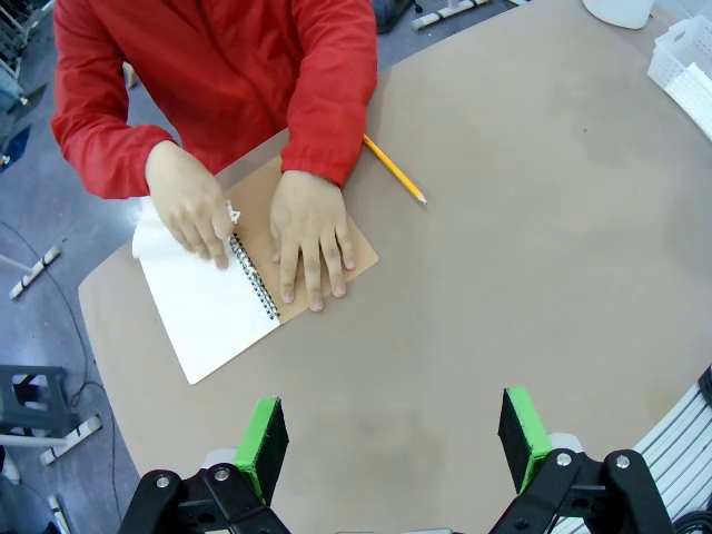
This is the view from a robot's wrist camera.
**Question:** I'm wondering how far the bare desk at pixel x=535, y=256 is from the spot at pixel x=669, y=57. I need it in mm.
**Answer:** 390 millimetres

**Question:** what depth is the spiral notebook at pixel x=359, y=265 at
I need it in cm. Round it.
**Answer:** 47 centimetres

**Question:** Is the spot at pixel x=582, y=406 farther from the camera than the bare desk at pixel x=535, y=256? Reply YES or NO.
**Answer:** NO

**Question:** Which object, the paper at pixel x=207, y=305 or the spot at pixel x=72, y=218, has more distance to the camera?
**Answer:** the spot at pixel x=72, y=218

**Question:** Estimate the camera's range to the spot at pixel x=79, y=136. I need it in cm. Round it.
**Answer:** 43 centimetres

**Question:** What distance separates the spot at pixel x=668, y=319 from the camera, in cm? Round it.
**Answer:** 37 centimetres

